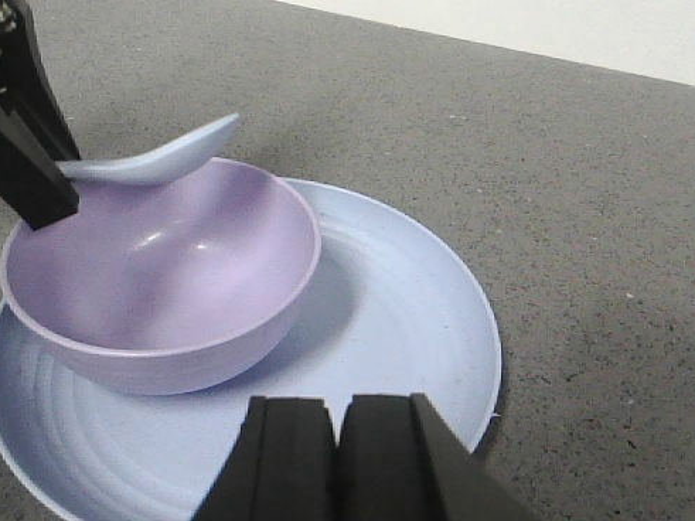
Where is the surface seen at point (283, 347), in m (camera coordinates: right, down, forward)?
(-0.031, 0.042, 0.336)

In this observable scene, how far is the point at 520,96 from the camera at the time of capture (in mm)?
562

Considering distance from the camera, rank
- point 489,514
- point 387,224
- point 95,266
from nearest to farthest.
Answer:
point 489,514
point 95,266
point 387,224

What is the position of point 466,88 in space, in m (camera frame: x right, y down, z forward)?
(0.096, -0.139, 0.570)

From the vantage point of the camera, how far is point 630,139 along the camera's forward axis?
523mm

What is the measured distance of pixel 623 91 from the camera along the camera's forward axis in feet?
1.907

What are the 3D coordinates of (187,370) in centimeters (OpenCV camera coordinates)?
(-6.0, 4.1, 26.2)

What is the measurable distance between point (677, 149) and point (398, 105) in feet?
0.670

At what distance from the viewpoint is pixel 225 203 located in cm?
35.6

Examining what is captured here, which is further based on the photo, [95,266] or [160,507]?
[95,266]

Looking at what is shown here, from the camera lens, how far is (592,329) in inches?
14.45

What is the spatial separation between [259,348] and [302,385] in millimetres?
46

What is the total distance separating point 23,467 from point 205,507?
0.683ft

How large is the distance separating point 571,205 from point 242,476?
400 millimetres

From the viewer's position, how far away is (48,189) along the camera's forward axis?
0.946ft

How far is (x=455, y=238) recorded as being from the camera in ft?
1.368

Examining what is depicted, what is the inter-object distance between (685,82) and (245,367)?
0.491 m

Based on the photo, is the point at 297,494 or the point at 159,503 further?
the point at 159,503

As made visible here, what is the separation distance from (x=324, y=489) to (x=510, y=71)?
0.562 metres

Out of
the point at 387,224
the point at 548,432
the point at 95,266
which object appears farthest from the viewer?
the point at 387,224

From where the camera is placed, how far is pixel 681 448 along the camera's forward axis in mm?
315

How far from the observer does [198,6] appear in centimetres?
66.3

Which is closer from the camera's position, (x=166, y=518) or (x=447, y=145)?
(x=166, y=518)
